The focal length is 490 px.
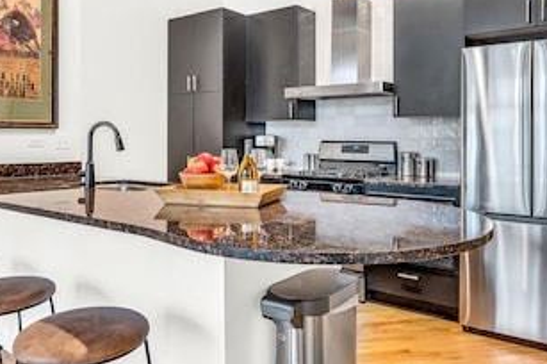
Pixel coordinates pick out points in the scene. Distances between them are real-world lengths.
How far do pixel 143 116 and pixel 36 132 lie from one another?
4.12ft

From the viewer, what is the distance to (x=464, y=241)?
132cm

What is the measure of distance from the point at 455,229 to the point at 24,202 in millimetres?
1785

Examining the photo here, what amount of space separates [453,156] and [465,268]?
1.18 meters

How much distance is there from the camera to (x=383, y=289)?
3.81 metres

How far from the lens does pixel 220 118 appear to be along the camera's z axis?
470cm

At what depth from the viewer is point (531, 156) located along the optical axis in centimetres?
289

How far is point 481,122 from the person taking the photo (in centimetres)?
306

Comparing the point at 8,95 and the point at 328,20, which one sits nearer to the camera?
the point at 8,95

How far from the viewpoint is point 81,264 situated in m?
2.44

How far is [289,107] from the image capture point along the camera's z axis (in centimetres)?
471

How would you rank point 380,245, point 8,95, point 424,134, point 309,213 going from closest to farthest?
point 380,245, point 309,213, point 8,95, point 424,134

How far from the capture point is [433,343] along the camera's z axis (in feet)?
10.2

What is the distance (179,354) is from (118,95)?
3.23 m

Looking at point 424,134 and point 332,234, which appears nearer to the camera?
point 332,234

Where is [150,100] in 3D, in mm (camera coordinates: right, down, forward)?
(-1226, -844, 4962)

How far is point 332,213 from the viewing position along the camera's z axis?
188 centimetres

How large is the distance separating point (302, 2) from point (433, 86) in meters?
2.19

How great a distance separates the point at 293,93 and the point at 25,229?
8.35 feet

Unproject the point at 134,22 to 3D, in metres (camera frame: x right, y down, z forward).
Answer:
(-1.34, -1.57, 4.69)

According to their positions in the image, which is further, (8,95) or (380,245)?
(8,95)

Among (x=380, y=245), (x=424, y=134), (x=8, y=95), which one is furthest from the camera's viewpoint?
(x=424, y=134)

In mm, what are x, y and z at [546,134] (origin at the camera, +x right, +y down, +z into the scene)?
(1640, -289, 2812)
